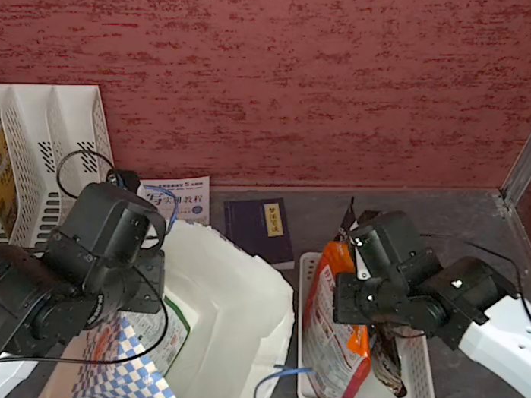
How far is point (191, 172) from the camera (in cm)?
124.5
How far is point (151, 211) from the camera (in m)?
0.472
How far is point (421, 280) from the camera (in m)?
0.580
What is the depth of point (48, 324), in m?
0.406
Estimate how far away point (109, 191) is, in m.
0.462
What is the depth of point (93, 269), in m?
0.446
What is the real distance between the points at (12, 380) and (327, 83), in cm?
84.3
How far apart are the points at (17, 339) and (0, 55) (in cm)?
79.5
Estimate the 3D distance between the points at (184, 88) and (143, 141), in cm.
16.6
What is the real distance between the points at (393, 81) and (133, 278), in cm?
74.1
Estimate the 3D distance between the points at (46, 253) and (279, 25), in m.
0.681
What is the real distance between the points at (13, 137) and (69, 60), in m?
0.178
